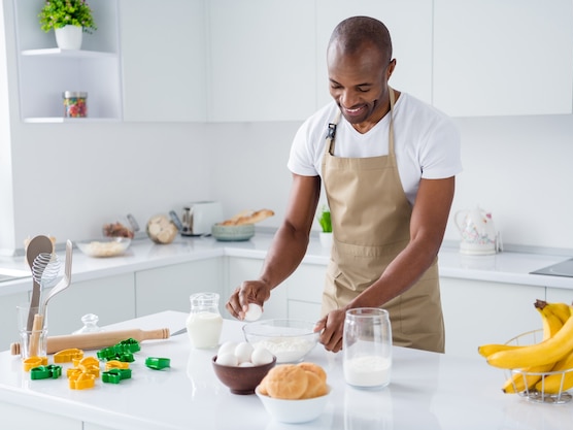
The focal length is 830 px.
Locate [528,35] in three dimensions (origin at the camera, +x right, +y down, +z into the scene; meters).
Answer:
(0.95, -0.70, 3.27)

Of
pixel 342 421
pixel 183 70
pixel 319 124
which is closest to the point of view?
pixel 342 421

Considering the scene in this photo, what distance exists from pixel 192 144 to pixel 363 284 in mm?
2321

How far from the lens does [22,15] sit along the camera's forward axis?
11.8 feet

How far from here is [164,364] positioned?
188 centimetres

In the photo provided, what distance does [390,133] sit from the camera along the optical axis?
2.35 metres

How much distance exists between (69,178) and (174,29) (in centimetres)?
93

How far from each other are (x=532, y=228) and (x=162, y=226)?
1.74 m

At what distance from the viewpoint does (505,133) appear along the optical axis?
3.71 m

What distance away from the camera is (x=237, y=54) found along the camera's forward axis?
4.20 meters

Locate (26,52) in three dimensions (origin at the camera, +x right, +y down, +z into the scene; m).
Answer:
(-1.11, -0.70, 3.58)

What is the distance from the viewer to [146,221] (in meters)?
4.31

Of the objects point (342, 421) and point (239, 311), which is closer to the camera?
point (342, 421)

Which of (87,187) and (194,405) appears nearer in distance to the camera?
(194,405)

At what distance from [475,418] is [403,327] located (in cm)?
87

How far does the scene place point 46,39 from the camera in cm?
378

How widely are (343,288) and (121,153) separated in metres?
1.98

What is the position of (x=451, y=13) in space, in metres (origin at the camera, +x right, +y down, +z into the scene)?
(0.68, -0.83, 3.43)

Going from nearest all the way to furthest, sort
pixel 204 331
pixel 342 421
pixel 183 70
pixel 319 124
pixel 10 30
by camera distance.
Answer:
pixel 342 421
pixel 204 331
pixel 319 124
pixel 10 30
pixel 183 70

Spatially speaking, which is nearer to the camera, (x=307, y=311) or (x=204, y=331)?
(x=204, y=331)

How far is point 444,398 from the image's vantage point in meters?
1.64

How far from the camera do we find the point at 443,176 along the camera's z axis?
7.34ft

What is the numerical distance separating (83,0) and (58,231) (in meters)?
1.05
